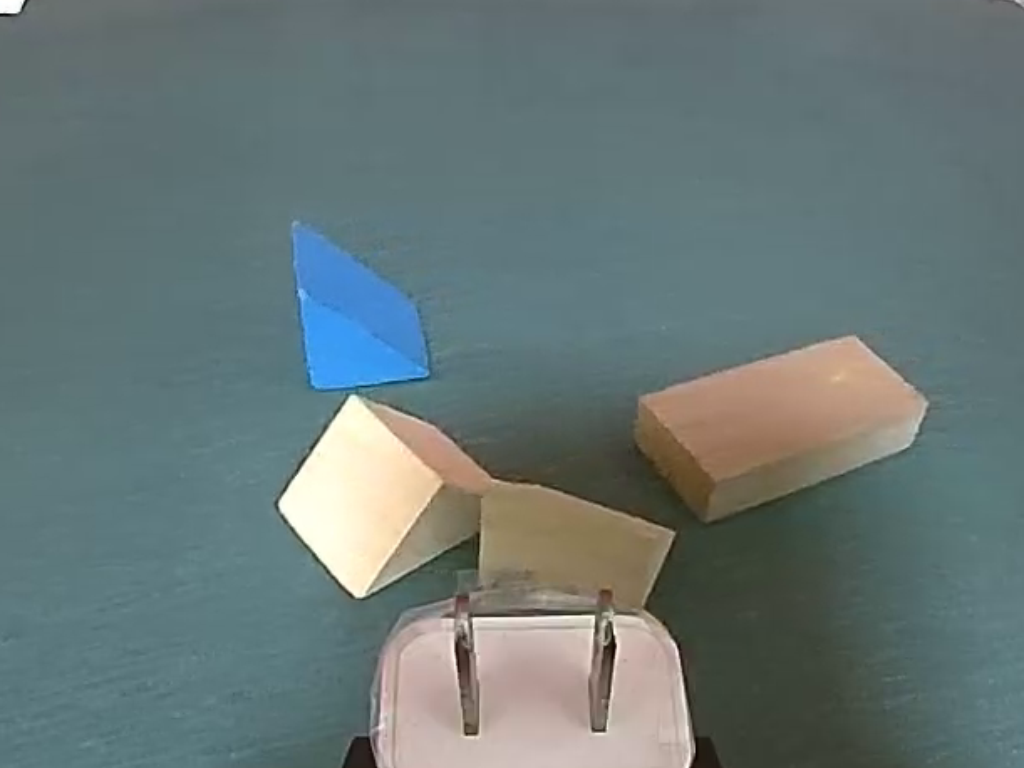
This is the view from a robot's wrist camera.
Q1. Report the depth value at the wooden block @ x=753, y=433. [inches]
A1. It's 8.0 in away.

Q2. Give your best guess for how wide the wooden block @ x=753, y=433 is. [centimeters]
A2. Maybe 2.9 cm.

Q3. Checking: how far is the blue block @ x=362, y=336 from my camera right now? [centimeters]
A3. Around 21.4 cm.

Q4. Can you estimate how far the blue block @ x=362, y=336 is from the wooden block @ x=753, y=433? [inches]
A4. approx 3.3 in

